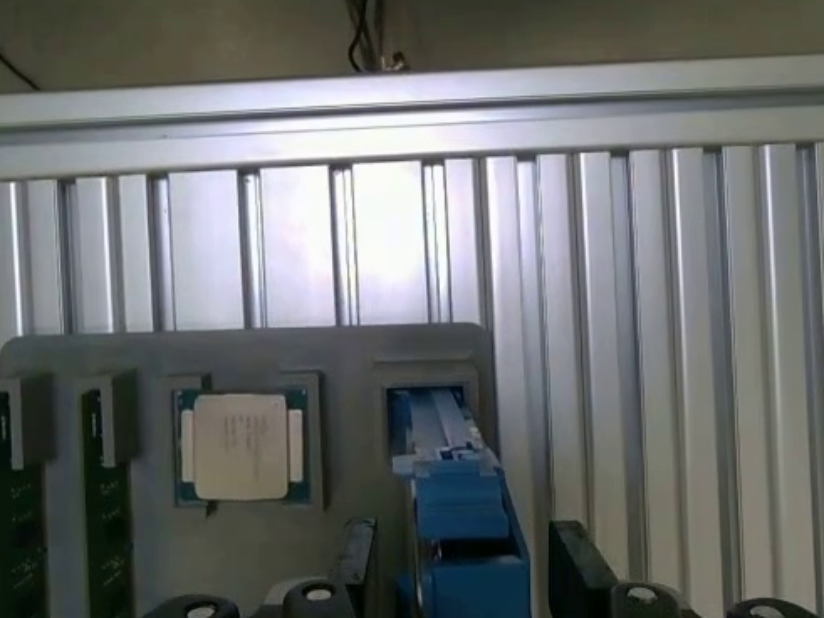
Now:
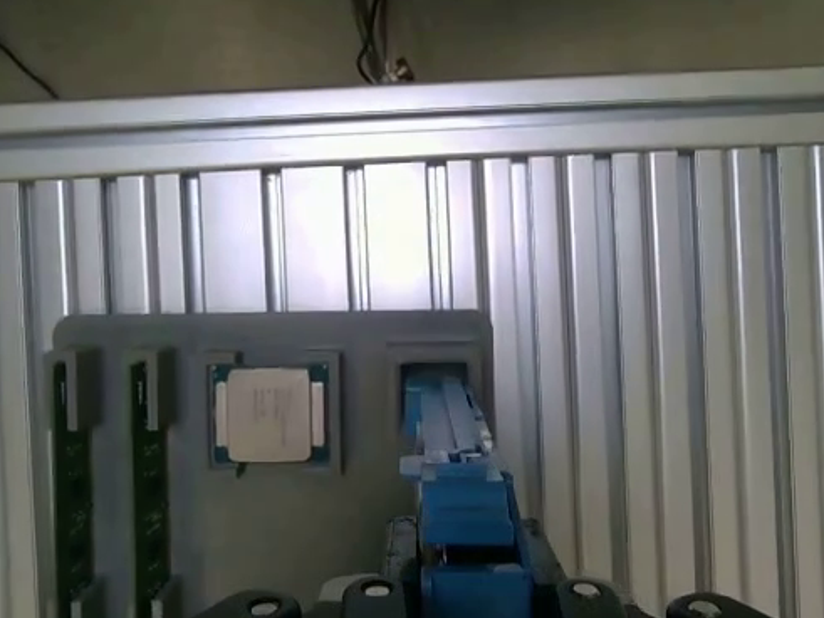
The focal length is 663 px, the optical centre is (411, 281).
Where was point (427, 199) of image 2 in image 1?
[423, 201]
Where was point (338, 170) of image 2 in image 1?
[323, 170]
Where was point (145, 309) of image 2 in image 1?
[108, 328]
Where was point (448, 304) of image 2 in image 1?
[447, 318]
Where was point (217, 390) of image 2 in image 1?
[183, 419]
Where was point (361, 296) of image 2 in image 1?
[350, 309]
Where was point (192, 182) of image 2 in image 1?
[160, 183]
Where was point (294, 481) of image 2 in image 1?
[270, 519]
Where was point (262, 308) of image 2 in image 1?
[239, 324]
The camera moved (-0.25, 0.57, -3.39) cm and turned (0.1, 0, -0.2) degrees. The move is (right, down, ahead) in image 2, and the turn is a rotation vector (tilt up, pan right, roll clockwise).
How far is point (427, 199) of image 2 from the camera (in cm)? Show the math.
Match in image 1: (423, 201)
Lens distortion: small
Without the rotation = (423, 201) rotated by (-0.1, 0, 0.2) degrees = (423, 202)
Shift in x = 423 - 427 = -4 px, too small to triangulate
Depth by eye ~ 31.5 cm
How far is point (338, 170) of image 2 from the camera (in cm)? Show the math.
Match in image 1: (323, 170)
Lens distortion: small
Without the rotation = (323, 170) rotated by (-0.1, 0, 0.2) degrees = (323, 171)
Shift in x = 323 - 338 = -15 px
Pixels from centre = 323 - 411 = -88 px
Depth = (focal length * move right - pixels from centre * move ahead) / shift = (663 * (-0.25) - (-88) * (-3.39)) / (-15) = (-165.75 - 298.32) / (-15) = -464.07 / (-15) = 30.9 cm
